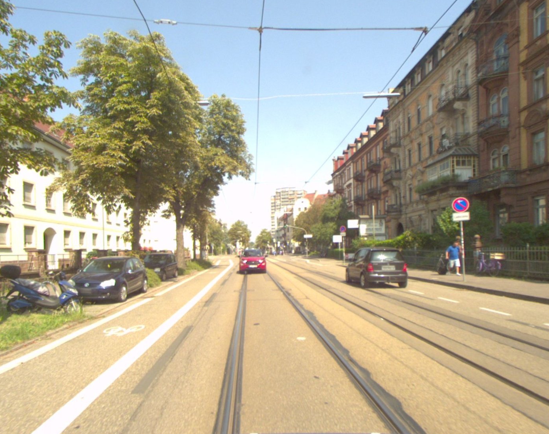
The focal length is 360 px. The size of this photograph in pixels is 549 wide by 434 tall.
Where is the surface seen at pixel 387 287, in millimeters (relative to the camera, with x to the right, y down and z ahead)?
(4225, 2724, 13715)

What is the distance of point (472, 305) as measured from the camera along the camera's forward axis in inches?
381

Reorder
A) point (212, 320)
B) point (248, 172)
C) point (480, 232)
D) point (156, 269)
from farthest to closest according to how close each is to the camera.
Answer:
point (248, 172) > point (480, 232) > point (156, 269) > point (212, 320)

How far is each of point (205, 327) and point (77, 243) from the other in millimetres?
27868

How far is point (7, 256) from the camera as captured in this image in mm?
21373

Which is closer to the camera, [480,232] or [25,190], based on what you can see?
[480,232]

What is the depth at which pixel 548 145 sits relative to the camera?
21609 millimetres

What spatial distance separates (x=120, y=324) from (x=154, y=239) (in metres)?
49.6

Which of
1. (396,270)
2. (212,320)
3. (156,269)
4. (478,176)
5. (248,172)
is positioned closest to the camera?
(212,320)

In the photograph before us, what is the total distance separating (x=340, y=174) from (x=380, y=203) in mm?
21599

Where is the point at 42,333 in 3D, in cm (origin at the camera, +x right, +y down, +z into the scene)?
(-488, 244, 705)

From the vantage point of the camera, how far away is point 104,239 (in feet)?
119

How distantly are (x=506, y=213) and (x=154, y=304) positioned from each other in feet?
79.0

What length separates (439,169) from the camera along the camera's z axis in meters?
29.5

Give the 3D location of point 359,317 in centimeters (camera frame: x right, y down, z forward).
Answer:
(184, 225, 792)

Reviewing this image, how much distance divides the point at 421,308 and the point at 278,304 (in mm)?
3660

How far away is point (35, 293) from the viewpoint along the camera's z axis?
829 centimetres

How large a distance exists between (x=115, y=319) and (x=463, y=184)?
26.1 metres

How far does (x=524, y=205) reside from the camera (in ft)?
75.9

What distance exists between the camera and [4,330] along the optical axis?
7228mm

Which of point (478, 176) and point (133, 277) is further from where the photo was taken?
point (478, 176)

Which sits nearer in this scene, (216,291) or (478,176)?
(216,291)

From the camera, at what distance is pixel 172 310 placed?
10092 millimetres
